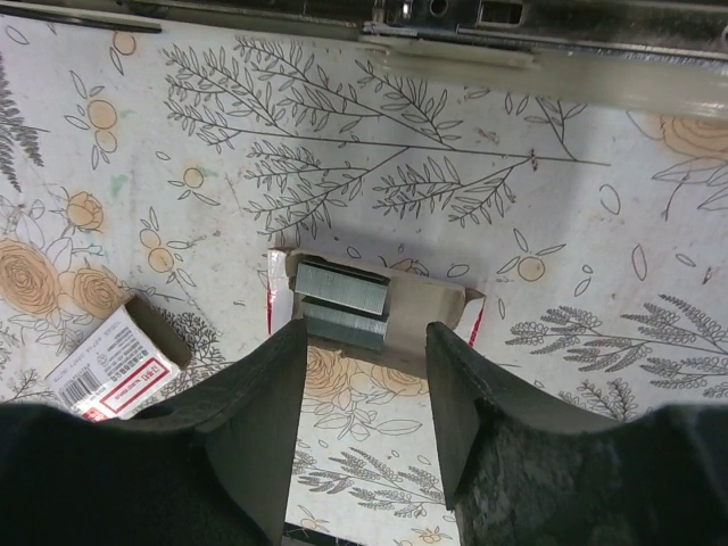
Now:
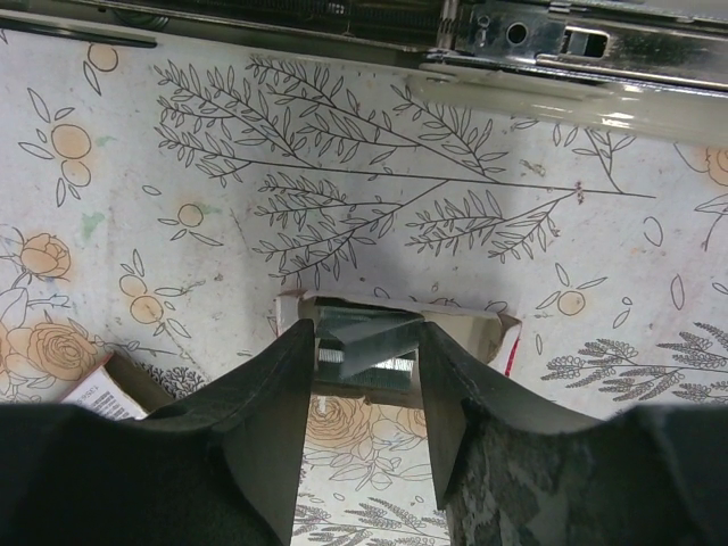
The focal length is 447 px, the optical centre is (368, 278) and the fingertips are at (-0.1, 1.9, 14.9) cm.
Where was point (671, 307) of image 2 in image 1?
[633, 277]
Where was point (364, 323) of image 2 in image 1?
[341, 284]
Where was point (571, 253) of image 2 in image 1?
[528, 219]
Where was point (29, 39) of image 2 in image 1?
[69, 29]
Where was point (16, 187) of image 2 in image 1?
[62, 153]
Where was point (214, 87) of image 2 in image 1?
[209, 65]
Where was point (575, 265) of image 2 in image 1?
[532, 231]
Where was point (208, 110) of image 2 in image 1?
[205, 86]
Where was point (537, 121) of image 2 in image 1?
[489, 90]
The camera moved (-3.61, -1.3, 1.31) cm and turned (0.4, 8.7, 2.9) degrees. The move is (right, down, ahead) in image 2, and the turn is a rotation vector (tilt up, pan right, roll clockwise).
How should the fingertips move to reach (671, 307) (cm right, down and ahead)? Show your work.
Same point in image 1: (633, 277)
Lens distortion: small
With the camera's turn undone = (633, 277) rotated by (-0.4, -8.7, -2.9) degrees = (548, 269)
Disparity in x = 548 - 671 = -123 px
Pixels from centre = 548 - 368 = 180 px
Depth = (focal length * move right - pixels from centre * move ahead) / disparity = (447 * (-3.61) - 180 * 1.31) / (-123) = (-1613.67 - 235.8) / (-123) = -1849.47 / (-123) = 15.0 cm
Right of the camera = (x - centre x) * depth / focal length = (671 - 368) * 15.0 / 447 = 10.2 cm
Down from the camera = (y - centre y) * depth / focal length = (307 - 278) * 15.0 / 447 = 1.0 cm
Offset = (right, down, depth) - fingertips = (10.2, 1.0, 15.0) - (-0.1, 1.9, 14.9) = (10.3, -0.9, 0.1) cm
Between the fingers? no
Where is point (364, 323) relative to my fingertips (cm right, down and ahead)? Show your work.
Same point in image 1: (341, 284)
Lens distortion: small
With the camera's turn undone = (341, 284) rotated by (-0.4, -8.7, -2.9) degrees = (272, 290)
Disparity in x = 272 - 364 = -92 px
Pixels from centre = 272 - 368 = -96 px
Depth = (focal length * move right - pixels from centre * move ahead) / disparity = (447 * (-3.61) - (-96) * 1.31) / (-92) = (-1613.67 - (-125.76)) / (-92) = -1487.91 / (-92) = 16.2 cm
Right of the camera = (x - centre x) * depth / focal length = (364 - 368) * 16.2 / 447 = -0.1 cm
Down from the camera = (y - centre y) * depth / focal length = (323 - 278) * 16.2 / 447 = 1.6 cm
Offset = (right, down, depth) - fingertips = (-0.1, 1.6, 16.2) - (-0.1, 1.9, 14.9) = (0.0, -0.3, 1.3) cm
Between the fingers? maybe
